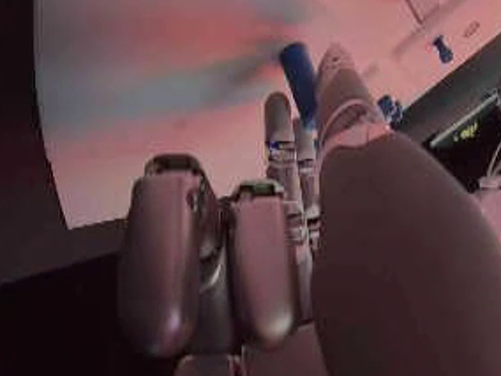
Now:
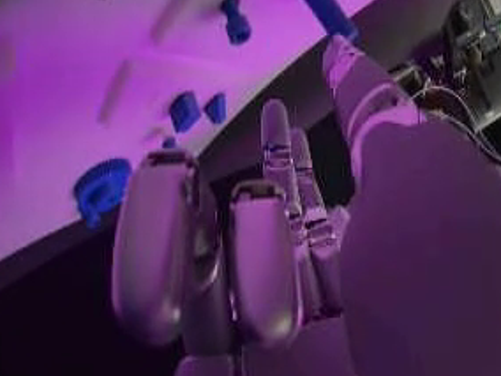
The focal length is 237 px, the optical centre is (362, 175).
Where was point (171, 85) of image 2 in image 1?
[381, 86]
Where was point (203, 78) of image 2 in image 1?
[396, 85]
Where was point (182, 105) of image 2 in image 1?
[383, 101]
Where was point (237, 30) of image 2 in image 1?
[444, 54]
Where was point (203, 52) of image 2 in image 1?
[407, 66]
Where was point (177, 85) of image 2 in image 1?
[383, 86]
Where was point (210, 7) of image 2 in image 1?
[426, 39]
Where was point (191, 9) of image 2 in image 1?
[418, 38]
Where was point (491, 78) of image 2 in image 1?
out of view
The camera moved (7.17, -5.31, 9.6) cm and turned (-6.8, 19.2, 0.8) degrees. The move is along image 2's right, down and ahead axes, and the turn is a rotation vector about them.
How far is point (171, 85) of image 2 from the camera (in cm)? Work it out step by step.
In image 1: (381, 86)
Lens distortion: too large to triangulate
Depth by eye ≈ 12.8 cm
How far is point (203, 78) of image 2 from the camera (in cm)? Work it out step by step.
In image 1: (396, 85)
Lens distortion: too large to triangulate
Depth by eye ≈ 15.0 cm
